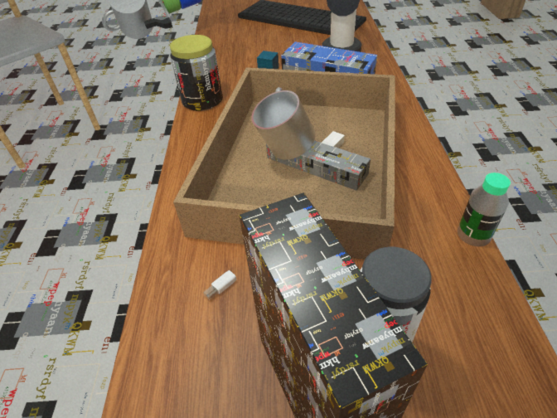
Q1. How far back from the lens is the spot at pixel (270, 7)? No need to be exact. Say it as you would aloud.
A1. One hundred twenty-three centimetres.

Q2. Hey, which is nearer the camera, the box at (324, 319) or the jar at (196, 72)?
A2. The box.

Q3. Calculate the distance from the box at (324, 319) to the jar at (196, 72). No need to be exact. Say it as you would aloud.
A3. Sixty-seven centimetres.

